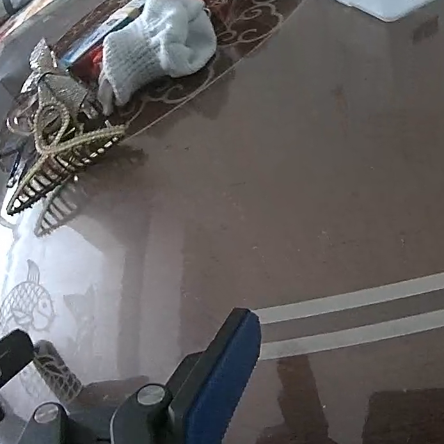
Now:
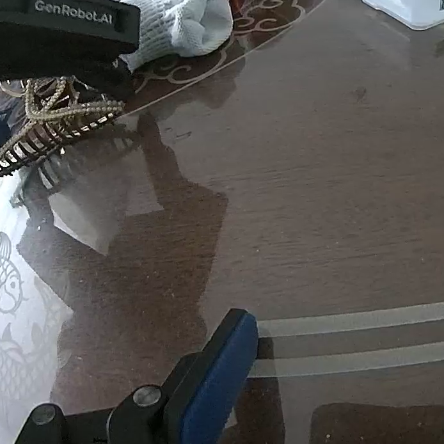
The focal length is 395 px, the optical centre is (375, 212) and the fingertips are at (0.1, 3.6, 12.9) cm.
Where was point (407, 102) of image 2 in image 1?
[383, 92]
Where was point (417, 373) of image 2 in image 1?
[401, 344]
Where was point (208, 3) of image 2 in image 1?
[190, 24]
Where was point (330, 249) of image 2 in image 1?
[323, 239]
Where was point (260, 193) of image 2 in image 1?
[258, 194]
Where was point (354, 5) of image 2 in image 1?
[329, 4]
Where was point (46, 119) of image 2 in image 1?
[56, 152]
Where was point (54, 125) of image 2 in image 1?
[65, 156]
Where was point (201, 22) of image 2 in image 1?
[186, 44]
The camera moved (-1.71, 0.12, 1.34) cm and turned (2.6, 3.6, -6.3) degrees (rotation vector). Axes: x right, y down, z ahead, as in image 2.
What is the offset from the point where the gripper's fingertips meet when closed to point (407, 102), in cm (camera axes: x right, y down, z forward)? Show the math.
Match in image 1: (383, 92)
Lens distortion: small
With the camera's turn undone = (383, 92) rotated by (-2.6, -3.6, 6.3) degrees = (370, 112)
Parallax in x = 370 - 407 = -37 px
Pixels from centre = 370 - 375 = -5 px
Depth = (focal length × move right - pixels from centre × move ahead) / parallax = (395 × (-1.71) - (-5) × 1.34) / (-37) = (-675.45 - (-6.7)) / (-37) = -668.75 / (-37) = 18.1 cm
Right of the camera ≈ 1.5 cm
Down from the camera ≈ -5.2 cm
From the fingertips = (right, down, depth) - fingertips = (1.5, -5.2, 18.1) - (0.1, 3.6, 12.9) = (1.4, -8.8, 5.2) cm
Would closing now pinch that exact spot? no
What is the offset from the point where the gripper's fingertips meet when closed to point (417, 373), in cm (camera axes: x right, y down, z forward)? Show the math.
Match in image 1: (401, 344)
Lens distortion: significant, but it mostly cancels in the depth
With the camera's turn undone = (401, 344) rotated by (-2.6, -3.6, 6.3) degrees = (361, 365)
Parallax in x = 361 - 417 = -56 px
Pixels from centre = 361 - 375 = -14 px
Depth = (focal length × move right - pixels from centre × move ahead) / parallax = (395 × (-1.71) - (-14) × 1.34) / (-56) = (-675.45 - (-18.76)) / (-56) = -656.69 / (-56) = 11.7 cm
Right of the camera ≈ 1.3 cm
Down from the camera ≈ 5.1 cm
From the fingertips = (right, down, depth) - fingertips = (1.3, 5.1, 11.7) - (0.1, 3.6, 12.9) = (1.2, 1.5, -1.2) cm
Would closing now pinch that exact spot? maybe
